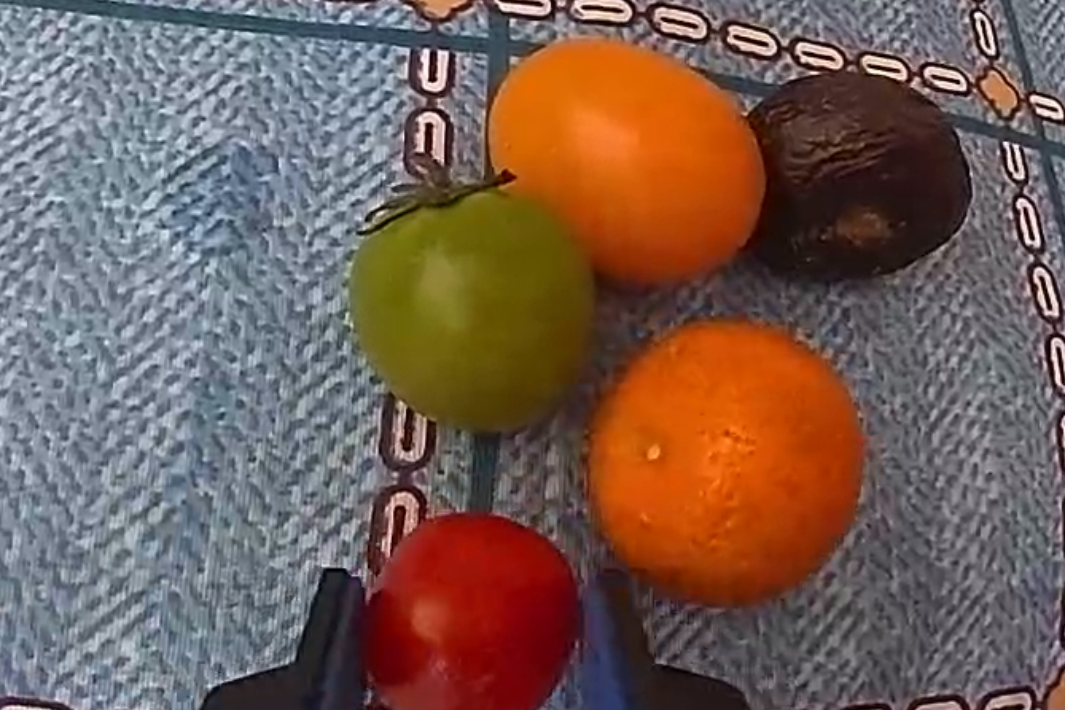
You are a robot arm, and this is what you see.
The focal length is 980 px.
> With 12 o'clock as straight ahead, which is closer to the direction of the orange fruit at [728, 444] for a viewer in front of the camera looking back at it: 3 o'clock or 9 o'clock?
9 o'clock
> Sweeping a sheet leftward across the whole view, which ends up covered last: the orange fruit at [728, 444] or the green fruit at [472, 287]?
the green fruit
